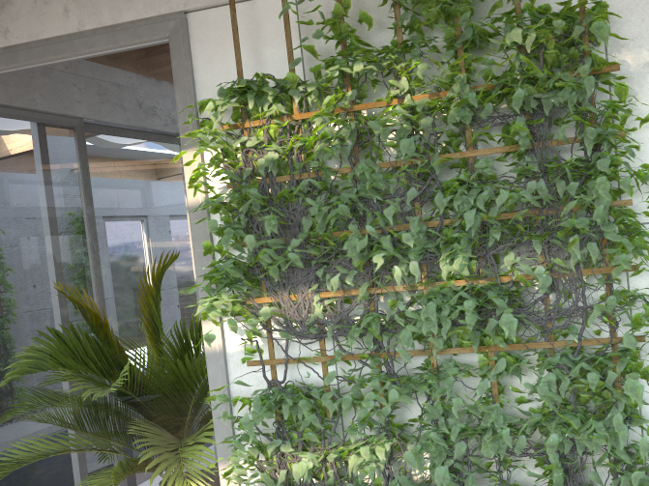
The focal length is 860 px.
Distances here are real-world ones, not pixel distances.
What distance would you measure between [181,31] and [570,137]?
5.01 ft

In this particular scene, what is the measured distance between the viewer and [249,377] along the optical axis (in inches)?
130

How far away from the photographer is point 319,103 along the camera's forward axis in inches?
114

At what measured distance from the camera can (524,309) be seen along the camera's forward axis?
2763mm

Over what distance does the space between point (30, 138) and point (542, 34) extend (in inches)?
83.3

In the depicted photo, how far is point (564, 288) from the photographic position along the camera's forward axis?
2.71m

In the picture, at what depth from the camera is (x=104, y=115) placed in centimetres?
350

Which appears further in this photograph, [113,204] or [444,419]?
[113,204]

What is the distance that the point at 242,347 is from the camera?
10.6 ft

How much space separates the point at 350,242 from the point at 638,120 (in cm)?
100

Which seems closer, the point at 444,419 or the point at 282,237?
the point at 444,419

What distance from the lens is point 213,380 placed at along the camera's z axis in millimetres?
3324

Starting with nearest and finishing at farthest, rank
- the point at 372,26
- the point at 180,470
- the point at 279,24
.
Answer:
1. the point at 372,26
2. the point at 279,24
3. the point at 180,470

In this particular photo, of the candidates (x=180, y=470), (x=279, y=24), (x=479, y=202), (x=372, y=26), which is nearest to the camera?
(x=479, y=202)

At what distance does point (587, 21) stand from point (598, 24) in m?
0.08

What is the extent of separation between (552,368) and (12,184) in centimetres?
233

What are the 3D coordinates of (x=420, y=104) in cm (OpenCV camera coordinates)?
(32, -46, 283)

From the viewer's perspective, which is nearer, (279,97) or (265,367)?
(279,97)

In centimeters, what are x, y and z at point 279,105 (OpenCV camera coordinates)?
(-16, -47, 301)

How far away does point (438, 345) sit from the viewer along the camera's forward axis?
2716mm

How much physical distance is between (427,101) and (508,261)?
0.58 meters

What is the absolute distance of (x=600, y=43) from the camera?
2769 mm

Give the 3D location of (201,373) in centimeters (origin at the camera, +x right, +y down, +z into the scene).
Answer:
(-48, 51, 339)
